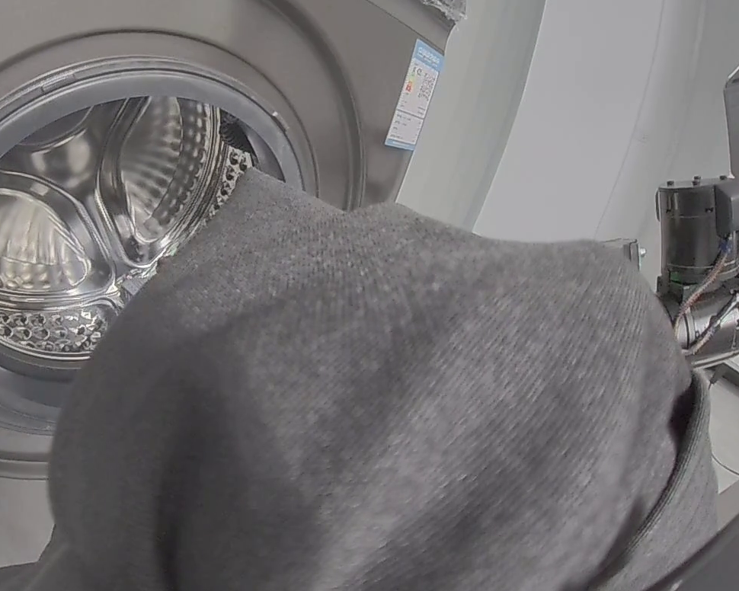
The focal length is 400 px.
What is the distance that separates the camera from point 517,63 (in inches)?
76.64

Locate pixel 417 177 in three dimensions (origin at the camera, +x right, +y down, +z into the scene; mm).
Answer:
(219, -491, 1706)

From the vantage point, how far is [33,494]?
0.945 ft

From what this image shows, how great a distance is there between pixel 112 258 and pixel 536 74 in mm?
2402

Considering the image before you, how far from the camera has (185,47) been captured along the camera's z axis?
0.187 m

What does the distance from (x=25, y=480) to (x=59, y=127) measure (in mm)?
395

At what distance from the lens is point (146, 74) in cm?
17.3

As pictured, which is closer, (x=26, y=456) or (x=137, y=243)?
(x=26, y=456)

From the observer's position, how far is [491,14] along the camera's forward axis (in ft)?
4.896

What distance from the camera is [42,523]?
1.065ft

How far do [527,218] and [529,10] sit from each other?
115.1 centimetres

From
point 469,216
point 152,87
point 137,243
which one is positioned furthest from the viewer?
point 469,216

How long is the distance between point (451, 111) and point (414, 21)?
146.2 centimetres

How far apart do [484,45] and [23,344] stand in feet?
6.368

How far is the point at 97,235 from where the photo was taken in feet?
1.564

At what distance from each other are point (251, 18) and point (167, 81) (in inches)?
2.94

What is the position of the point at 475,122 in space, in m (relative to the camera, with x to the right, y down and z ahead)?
(0.563, -0.807, 1.891)

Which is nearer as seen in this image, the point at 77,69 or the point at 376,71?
the point at 77,69

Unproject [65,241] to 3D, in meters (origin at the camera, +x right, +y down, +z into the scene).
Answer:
(-0.419, -0.056, 0.445)

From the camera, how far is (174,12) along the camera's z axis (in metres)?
0.167

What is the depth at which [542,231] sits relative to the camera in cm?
236.1

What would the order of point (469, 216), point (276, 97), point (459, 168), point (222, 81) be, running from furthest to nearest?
point (469, 216) > point (459, 168) > point (276, 97) > point (222, 81)
